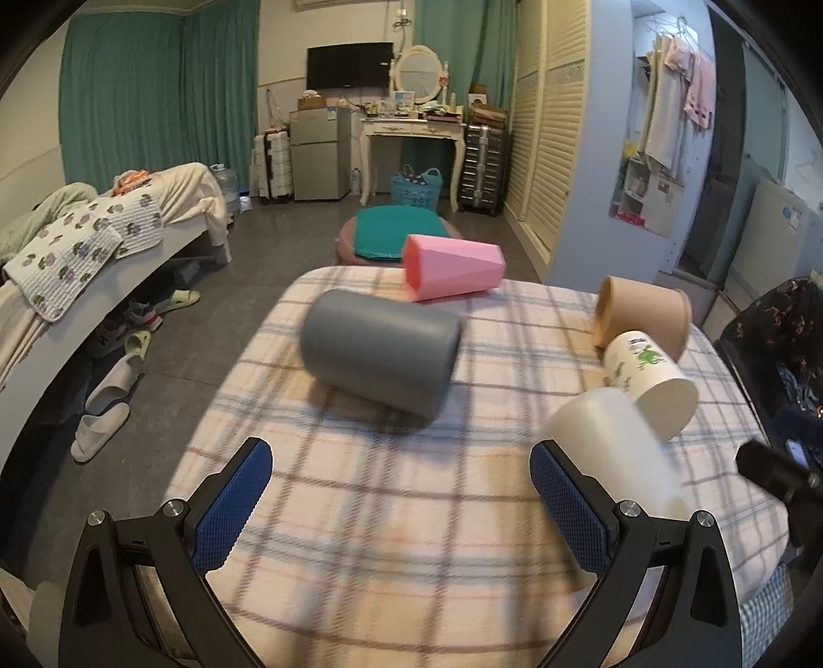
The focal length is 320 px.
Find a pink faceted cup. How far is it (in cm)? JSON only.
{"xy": [453, 273], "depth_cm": 30.0}
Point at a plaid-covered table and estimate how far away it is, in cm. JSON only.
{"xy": [391, 524], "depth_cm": 15.9}
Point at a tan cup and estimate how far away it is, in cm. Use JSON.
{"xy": [643, 316], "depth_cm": 22.2}
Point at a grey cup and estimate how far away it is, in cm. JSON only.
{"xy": [381, 352], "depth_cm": 18.3}
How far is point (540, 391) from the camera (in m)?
0.235
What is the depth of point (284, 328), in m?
0.286
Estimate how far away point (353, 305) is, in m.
0.197
